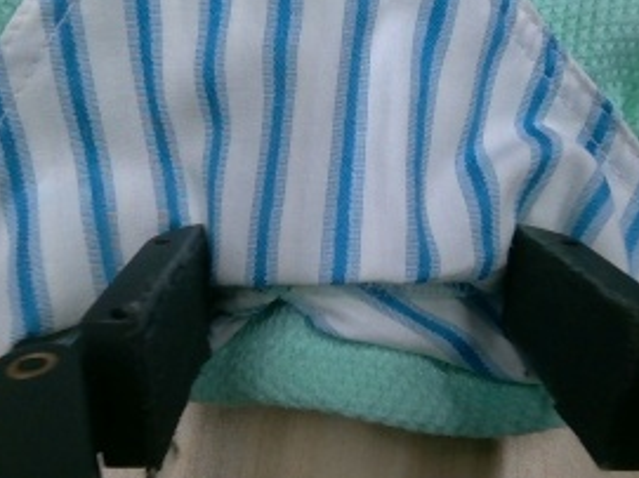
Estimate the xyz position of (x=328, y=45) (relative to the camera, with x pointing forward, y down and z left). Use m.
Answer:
(0.086, -0.033, -0.002)

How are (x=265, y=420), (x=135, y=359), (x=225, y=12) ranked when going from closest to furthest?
(x=135, y=359)
(x=225, y=12)
(x=265, y=420)

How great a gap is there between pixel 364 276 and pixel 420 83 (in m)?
0.034

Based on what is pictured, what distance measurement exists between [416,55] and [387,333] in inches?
1.92

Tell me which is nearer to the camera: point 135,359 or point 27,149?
point 135,359

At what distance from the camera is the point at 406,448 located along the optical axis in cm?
10.5

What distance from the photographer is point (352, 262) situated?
3.38 inches

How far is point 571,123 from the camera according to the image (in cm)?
9.0

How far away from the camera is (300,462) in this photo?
0.104m

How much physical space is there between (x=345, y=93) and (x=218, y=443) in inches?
2.89

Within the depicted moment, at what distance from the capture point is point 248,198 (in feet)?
0.288

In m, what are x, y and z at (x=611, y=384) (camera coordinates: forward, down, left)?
(0.069, 0.019, -0.039)

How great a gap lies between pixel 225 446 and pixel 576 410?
66 millimetres

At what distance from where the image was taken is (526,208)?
0.293ft

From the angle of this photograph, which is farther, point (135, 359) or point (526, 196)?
point (526, 196)

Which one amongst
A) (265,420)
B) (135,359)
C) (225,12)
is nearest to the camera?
(135,359)

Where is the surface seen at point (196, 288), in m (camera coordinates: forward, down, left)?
(0.084, 0.008, 0.020)

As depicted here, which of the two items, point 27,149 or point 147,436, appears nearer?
point 147,436

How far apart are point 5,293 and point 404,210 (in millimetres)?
70

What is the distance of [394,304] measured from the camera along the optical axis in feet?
0.303

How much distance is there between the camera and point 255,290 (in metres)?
0.093

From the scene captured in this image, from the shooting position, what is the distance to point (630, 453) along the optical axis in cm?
6.9
